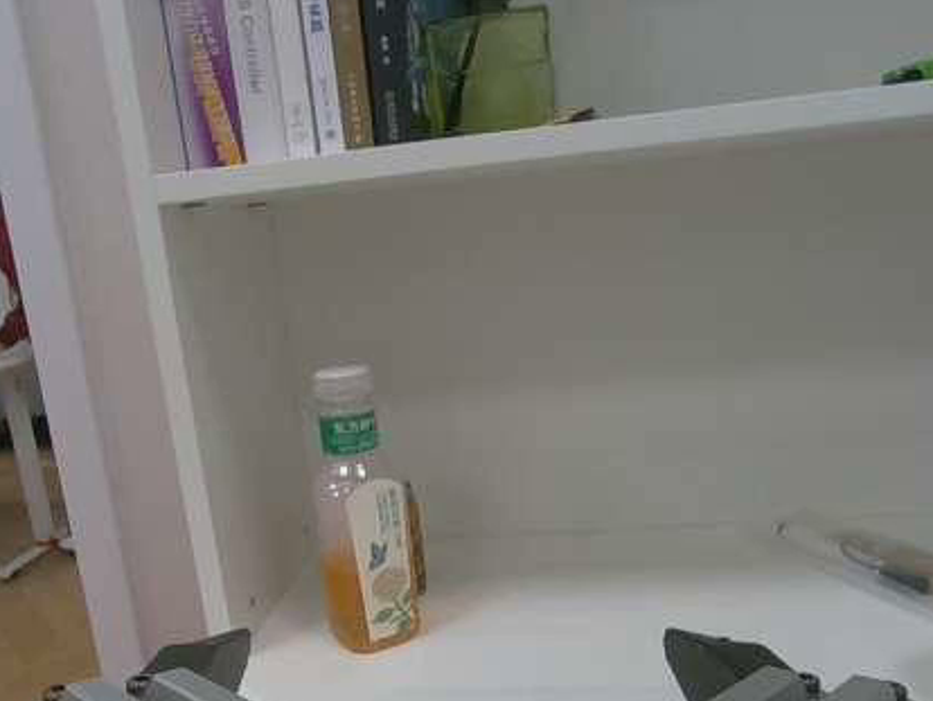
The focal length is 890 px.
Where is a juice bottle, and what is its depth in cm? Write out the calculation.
Location: (361, 519)
Endpoints: (344, 366), (378, 650)
Size in pixels = sqrt((378 - 344)^2 + (650 - 366)^2) = 286 px
Real size: about 20.5 cm
Distance = focal length * real size / size in pixels = 890 * 20.5 / 286 = 63.8 cm
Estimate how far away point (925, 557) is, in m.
0.67
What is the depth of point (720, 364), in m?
0.77
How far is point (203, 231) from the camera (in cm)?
63.9
